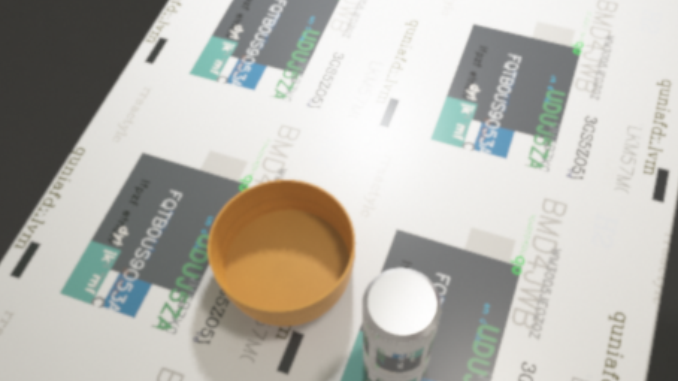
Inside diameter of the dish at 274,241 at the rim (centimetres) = 12
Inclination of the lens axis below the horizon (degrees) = 59
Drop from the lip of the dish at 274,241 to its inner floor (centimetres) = 4
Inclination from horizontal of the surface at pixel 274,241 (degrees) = 0
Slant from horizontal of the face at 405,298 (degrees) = 0
